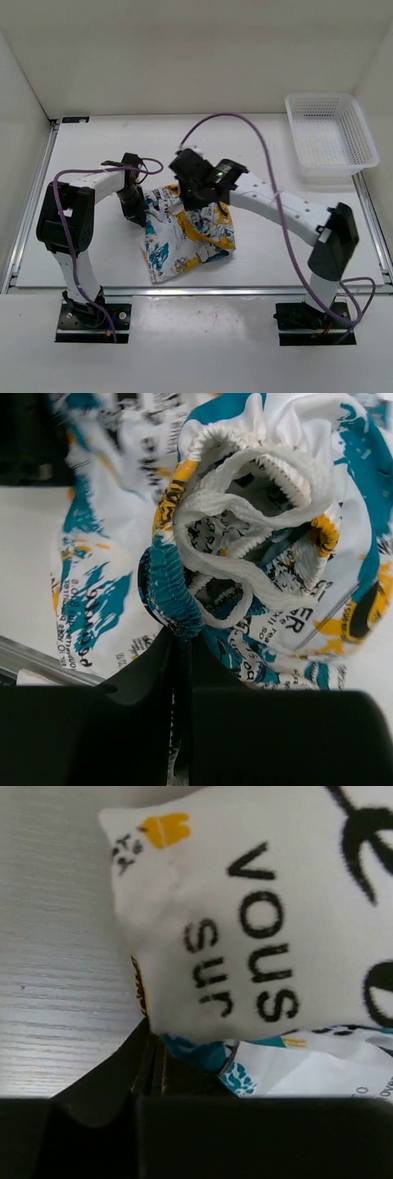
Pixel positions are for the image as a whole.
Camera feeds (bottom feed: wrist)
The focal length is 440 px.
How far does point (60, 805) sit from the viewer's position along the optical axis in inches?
3.46

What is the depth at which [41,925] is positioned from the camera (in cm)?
11.2

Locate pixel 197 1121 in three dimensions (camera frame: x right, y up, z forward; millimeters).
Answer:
(0, -10, 33)

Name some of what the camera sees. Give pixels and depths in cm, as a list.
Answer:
- fabric [332,896]: 8.6 cm

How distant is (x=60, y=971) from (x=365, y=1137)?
0.11 metres

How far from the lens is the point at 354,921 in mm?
87

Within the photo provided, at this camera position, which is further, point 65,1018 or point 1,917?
point 65,1018

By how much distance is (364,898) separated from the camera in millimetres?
86

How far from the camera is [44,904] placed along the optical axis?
10.7 cm

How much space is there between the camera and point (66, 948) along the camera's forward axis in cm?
11.9

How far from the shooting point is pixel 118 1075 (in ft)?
0.30

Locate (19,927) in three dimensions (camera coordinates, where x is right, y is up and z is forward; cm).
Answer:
(-4.6, 1.4, 11.1)

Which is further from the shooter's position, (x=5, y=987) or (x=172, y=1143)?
(x=5, y=987)

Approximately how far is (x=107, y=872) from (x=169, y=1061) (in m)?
0.05

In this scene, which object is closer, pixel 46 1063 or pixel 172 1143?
pixel 172 1143

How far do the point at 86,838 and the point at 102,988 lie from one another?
0.173ft

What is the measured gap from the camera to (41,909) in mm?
108
